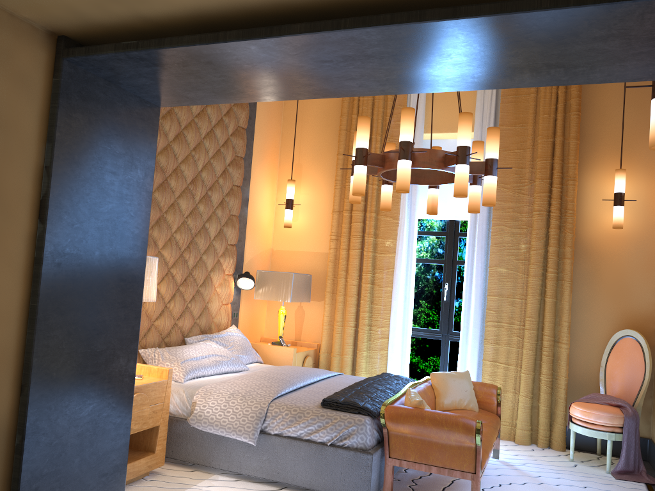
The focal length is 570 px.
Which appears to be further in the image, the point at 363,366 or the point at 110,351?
the point at 363,366

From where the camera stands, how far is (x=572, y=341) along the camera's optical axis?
17.4ft

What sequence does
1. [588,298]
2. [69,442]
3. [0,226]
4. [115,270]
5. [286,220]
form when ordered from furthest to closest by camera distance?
[286,220] → [588,298] → [115,270] → [69,442] → [0,226]

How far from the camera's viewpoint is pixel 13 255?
2040 mm

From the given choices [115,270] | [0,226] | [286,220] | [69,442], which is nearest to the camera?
[0,226]

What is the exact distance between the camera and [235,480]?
3.72 metres

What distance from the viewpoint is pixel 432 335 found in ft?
19.8

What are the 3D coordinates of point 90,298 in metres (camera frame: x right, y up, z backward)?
(-0.98, -0.17, -2.34)

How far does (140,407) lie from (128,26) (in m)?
2.29

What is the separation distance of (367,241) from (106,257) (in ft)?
12.3

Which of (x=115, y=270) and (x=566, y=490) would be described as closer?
(x=115, y=270)

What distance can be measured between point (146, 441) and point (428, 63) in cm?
299

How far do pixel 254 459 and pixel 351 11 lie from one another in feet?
9.46

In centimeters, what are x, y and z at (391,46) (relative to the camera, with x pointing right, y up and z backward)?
(20, 68, -182)

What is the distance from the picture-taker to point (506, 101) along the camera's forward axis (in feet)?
18.2

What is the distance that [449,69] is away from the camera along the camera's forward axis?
1.97m

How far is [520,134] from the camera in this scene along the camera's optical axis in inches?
216

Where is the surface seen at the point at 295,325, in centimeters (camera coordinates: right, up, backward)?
(-36, -77, -635)

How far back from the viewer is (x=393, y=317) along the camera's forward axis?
19.0ft

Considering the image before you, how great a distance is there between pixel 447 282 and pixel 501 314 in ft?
2.47

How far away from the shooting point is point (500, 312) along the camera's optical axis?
543cm

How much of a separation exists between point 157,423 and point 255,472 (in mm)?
713

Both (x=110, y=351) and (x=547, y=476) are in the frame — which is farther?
(x=547, y=476)
